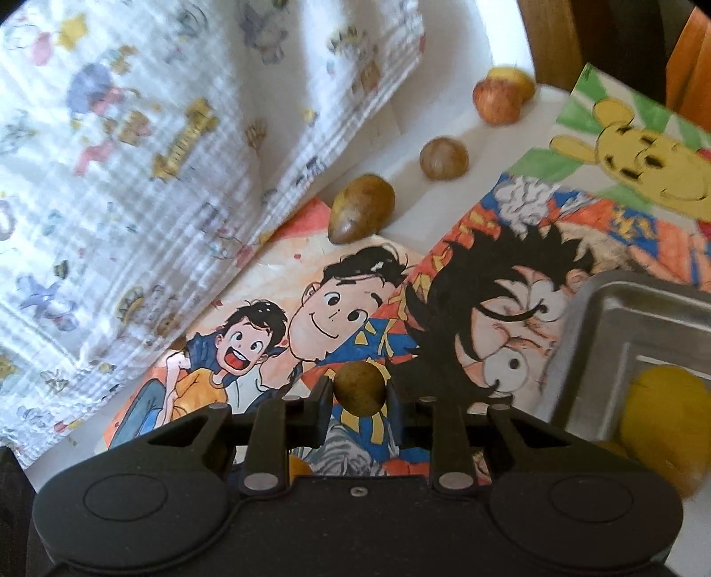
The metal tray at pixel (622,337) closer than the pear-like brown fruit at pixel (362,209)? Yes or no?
Yes.
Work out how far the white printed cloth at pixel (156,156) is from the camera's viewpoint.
That's 19.7 cm.
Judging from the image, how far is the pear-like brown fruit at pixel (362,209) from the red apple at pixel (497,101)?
Roughly 22.2 cm.
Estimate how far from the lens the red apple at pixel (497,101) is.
I'd estimate 30.6 cm.
